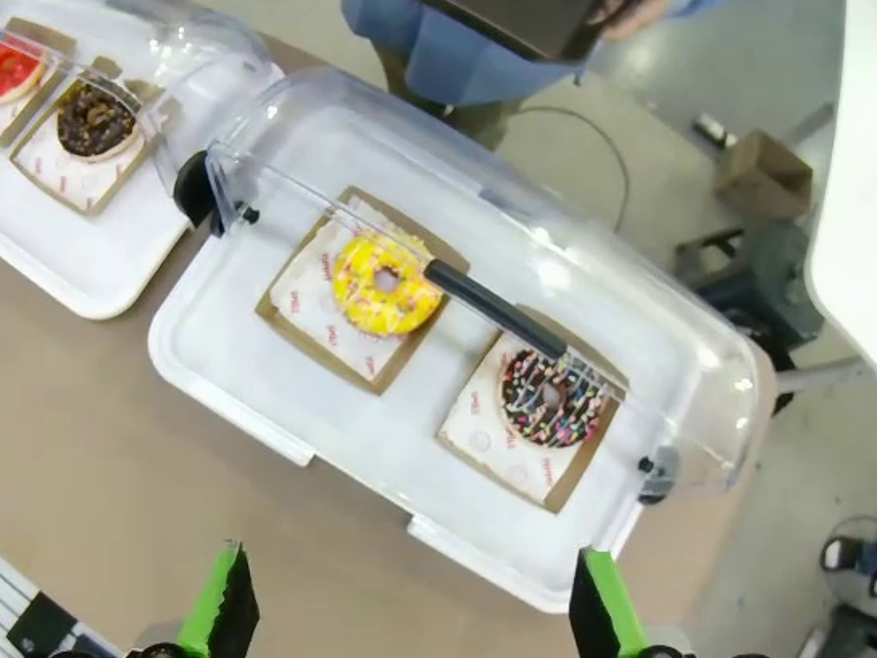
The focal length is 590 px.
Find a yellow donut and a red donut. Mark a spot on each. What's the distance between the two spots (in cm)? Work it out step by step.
Yellow donut: pixel (386, 295), depth ~ 48.4 cm
Red donut: pixel (10, 70), depth ~ 47.7 cm
Gap across the image ~ 49.5 cm
Depth gap = 48.4 - 47.7 = 0.7 cm
Distance = sqrt(gap across the image**2 + depth gap**2) = sqrt(49.5**2 + 0.7**2) = 49.5 cm
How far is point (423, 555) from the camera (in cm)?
50.2
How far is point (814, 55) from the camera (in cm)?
169.9
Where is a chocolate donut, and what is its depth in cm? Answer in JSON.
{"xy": [550, 399], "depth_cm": 48.4}
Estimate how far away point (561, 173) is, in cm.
148.3
